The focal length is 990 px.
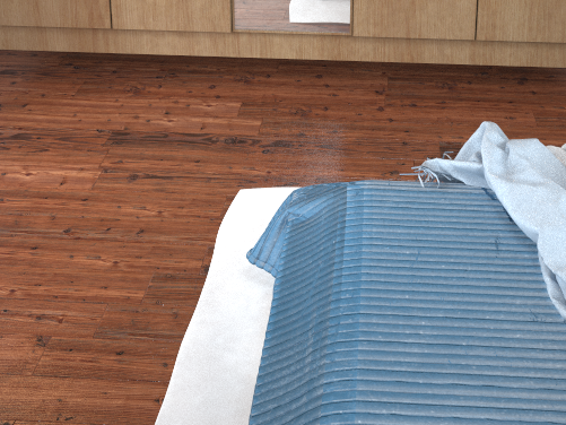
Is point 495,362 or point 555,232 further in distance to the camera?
point 555,232

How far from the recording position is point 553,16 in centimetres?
338

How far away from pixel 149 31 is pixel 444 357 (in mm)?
2107

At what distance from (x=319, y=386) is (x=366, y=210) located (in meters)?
0.57

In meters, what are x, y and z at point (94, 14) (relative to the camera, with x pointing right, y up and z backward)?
(-0.69, 0.71, -3.56)

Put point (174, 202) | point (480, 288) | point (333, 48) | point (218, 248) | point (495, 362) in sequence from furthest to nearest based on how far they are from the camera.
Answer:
point (333, 48)
point (174, 202)
point (218, 248)
point (480, 288)
point (495, 362)

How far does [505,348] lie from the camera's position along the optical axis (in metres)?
1.89

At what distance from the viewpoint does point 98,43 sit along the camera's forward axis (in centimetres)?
365

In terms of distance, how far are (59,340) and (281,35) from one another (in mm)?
1535

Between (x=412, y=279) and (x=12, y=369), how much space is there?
92 cm

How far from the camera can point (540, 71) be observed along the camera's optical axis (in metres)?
3.78

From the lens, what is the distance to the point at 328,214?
2.36m

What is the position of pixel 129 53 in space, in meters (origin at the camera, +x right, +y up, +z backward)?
(-0.62, 0.63, -3.98)

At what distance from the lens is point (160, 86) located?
12.1 feet

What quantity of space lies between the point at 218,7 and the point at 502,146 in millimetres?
1451

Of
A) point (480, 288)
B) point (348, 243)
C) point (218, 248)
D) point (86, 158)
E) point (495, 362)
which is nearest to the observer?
point (495, 362)

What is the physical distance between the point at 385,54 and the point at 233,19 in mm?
570

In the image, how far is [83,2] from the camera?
3.54 meters

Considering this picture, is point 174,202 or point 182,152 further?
point 182,152

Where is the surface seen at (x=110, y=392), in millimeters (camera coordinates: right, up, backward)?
(-367, -371, -2279)

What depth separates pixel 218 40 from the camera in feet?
11.8

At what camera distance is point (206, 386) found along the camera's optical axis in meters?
2.28
